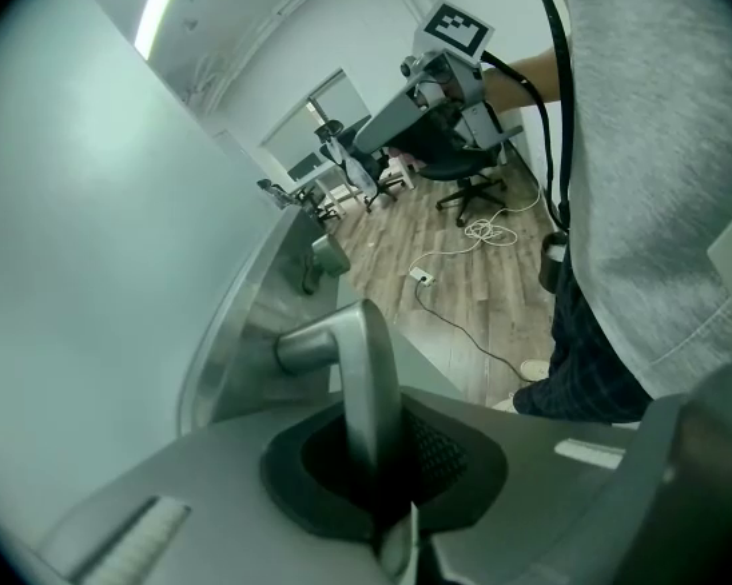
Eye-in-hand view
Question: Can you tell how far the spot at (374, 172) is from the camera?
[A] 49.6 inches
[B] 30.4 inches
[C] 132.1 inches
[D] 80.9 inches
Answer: [D]

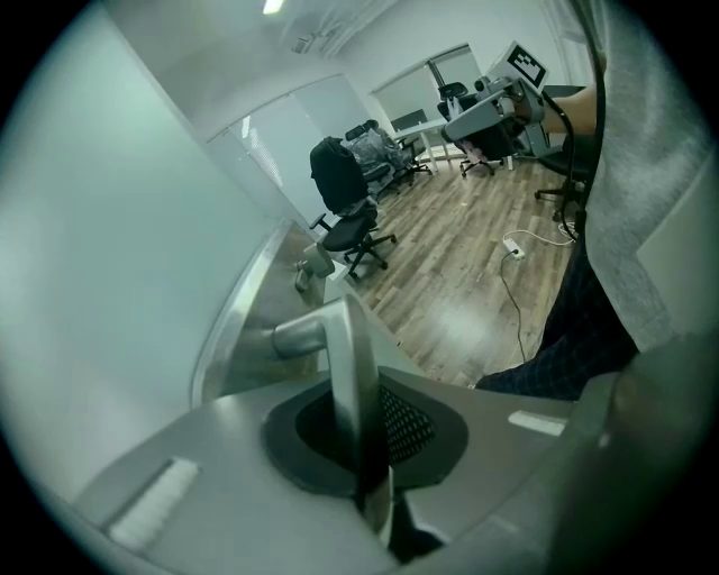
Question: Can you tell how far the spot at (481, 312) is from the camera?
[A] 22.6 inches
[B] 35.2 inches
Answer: [B]

